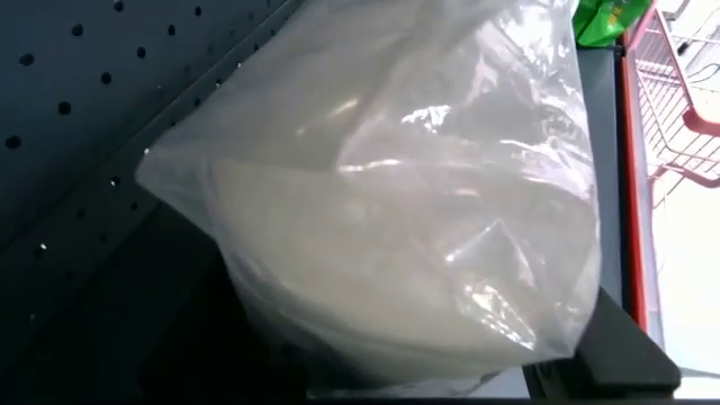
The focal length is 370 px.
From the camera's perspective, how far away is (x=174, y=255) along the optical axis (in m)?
0.225

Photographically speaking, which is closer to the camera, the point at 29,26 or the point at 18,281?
the point at 29,26

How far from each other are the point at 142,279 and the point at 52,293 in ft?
0.133

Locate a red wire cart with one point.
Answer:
[684, 165]

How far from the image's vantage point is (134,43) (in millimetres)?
186

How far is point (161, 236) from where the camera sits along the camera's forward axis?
9.04 inches

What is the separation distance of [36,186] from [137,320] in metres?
0.084

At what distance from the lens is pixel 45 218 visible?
6.82 inches

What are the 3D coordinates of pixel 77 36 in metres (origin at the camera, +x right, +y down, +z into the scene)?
(-0.124, -0.078, 0.160)

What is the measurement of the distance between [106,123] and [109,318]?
0.105 m

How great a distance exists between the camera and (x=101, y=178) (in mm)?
194

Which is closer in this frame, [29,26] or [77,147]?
[29,26]

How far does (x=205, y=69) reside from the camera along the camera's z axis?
0.239 metres

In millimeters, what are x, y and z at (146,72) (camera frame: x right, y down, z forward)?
(-116, -77, 199)

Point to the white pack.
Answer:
(393,203)

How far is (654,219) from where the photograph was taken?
235 mm

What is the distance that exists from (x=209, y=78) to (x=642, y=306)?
0.970 ft

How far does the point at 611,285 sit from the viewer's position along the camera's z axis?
21.6 cm
